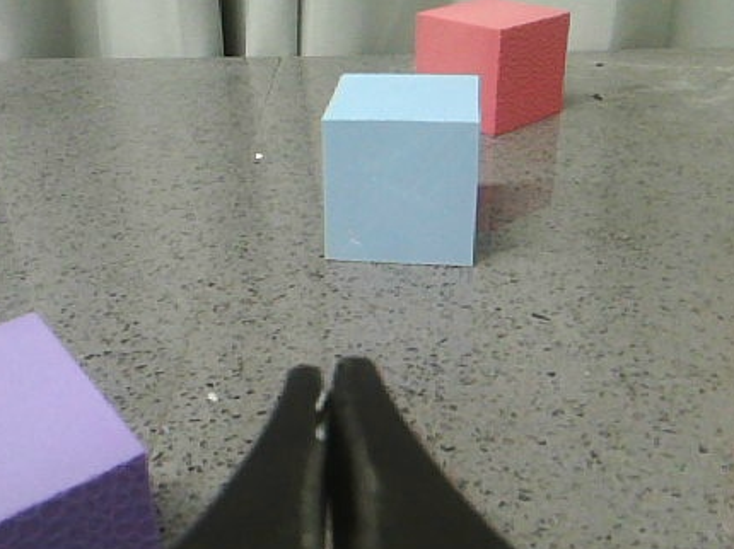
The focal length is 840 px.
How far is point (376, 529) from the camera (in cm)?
7.5
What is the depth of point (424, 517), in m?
0.076
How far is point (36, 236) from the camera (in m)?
0.364
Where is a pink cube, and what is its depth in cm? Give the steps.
Pixel: (502, 41)
Endpoints: (415, 63), (564, 69)
Size in pixels = √((564 − 415)² + (69 − 63)²) = 149 px
Physical size ≈ 8.4 cm
Depth = focal length × physical size / size in pixels = 840 × 8.4 / 149 = 47.4 cm
